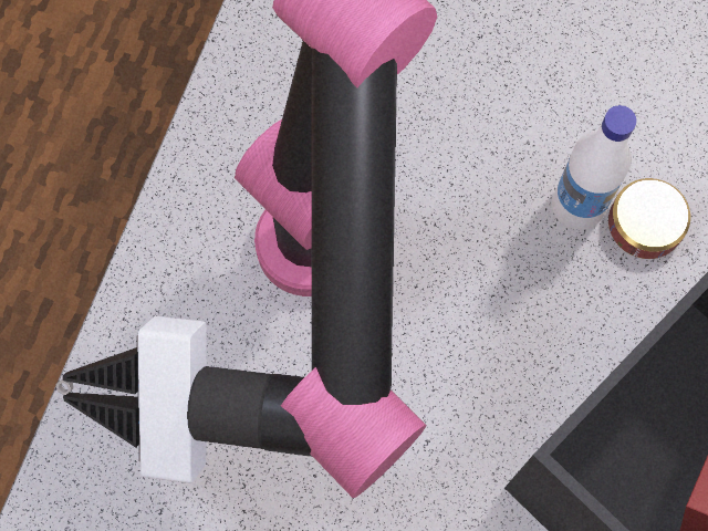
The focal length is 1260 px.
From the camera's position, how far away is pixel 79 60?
2.42 metres

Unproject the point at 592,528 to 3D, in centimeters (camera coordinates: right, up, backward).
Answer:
(21.5, -23.7, -113.7)

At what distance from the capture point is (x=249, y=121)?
4.721 feet

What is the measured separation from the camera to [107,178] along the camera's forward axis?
2.34 meters

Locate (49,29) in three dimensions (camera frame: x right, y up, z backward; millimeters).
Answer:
(-585, 453, -2436)

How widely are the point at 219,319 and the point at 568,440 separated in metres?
0.39

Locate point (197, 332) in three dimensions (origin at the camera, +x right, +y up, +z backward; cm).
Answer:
(-13.4, -5.7, -108.1)

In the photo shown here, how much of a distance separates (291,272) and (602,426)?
0.37 metres

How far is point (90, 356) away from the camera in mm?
1356

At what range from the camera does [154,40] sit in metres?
2.43

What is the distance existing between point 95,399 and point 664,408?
1.966 feet

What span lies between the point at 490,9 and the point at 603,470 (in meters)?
0.55

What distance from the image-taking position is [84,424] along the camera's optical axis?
4.378ft

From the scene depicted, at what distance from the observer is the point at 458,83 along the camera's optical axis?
1.45 meters

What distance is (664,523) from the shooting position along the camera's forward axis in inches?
51.22

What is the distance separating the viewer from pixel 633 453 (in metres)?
1.32
